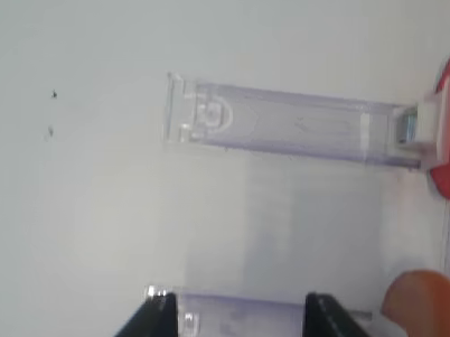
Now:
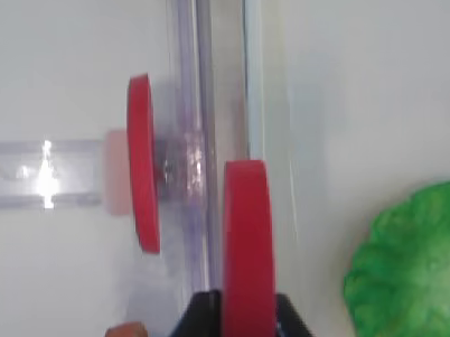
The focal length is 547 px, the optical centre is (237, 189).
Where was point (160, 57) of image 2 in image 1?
out of view
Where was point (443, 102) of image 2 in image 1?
out of view
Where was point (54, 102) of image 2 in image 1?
[353, 65]
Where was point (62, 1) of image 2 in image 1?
out of view
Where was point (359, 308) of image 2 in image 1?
out of view
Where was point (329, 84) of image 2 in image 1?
out of view
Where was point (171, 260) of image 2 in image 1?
[436, 224]
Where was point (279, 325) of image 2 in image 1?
on the gripper
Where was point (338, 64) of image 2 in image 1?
out of view
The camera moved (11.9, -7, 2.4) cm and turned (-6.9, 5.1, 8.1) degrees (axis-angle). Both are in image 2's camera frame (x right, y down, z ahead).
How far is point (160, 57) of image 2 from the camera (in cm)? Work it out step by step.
Same point in image 1: out of view, so can't triangulate
Depth ≈ 28.4 cm
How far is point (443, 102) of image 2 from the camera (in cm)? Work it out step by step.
Same point in image 1: out of view, so can't triangulate
Depth ≈ 29.9 cm
